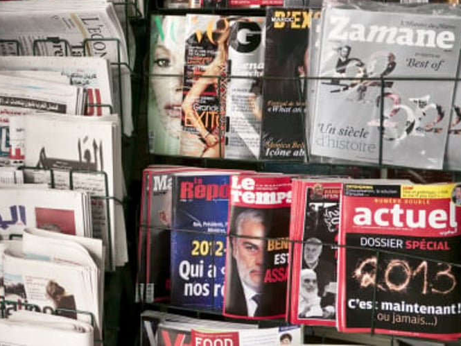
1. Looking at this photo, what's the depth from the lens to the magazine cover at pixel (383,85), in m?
2.046m
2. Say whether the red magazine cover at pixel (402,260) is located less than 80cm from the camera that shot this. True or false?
false
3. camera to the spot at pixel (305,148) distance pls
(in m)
2.121m
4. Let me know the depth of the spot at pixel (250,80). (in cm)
216.3cm
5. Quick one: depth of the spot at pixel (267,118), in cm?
214.4cm
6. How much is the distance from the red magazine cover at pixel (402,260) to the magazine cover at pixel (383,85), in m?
0.309m
